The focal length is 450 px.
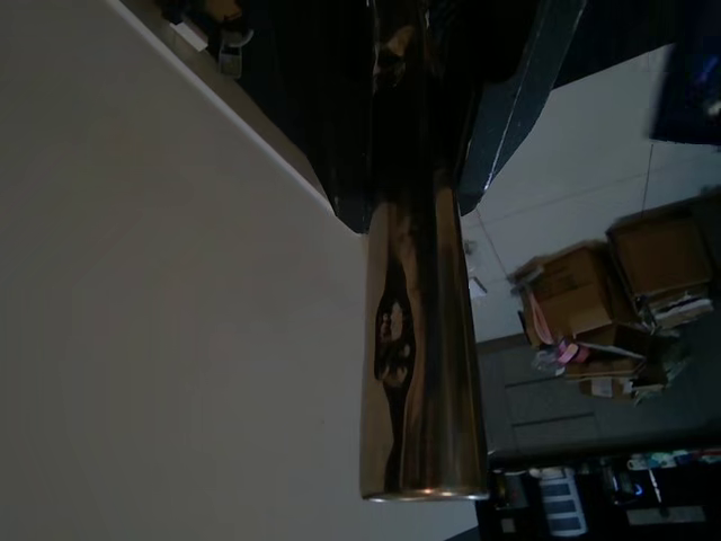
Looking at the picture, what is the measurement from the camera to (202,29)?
764 mm

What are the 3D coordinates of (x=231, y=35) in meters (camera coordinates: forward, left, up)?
(0.768, 0.220, 0.420)

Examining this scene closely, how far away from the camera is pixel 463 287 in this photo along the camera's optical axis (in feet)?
0.233

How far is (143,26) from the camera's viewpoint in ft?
2.269

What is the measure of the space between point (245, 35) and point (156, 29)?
14.2 centimetres

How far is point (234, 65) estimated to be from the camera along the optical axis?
0.813 meters

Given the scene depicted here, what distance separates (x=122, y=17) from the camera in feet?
2.186

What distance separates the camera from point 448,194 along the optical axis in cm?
7.5

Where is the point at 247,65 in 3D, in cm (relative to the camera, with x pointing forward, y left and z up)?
(82.6, 20.7, 39.5)

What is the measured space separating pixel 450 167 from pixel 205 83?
831 mm

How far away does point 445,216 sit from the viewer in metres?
0.073

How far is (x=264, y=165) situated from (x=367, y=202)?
868 millimetres

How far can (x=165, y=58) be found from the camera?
72.6 centimetres

